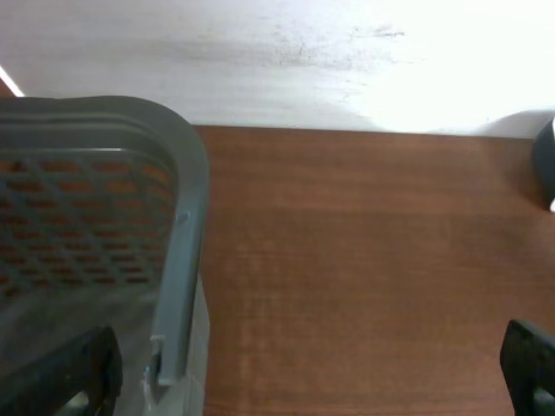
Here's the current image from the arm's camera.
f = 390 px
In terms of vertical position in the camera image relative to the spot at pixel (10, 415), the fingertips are further up.
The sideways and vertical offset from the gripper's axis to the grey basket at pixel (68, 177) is 177 millimetres to the left and 31 millimetres down.
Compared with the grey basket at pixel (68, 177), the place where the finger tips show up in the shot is lower.
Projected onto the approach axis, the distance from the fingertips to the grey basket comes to 189 millimetres.
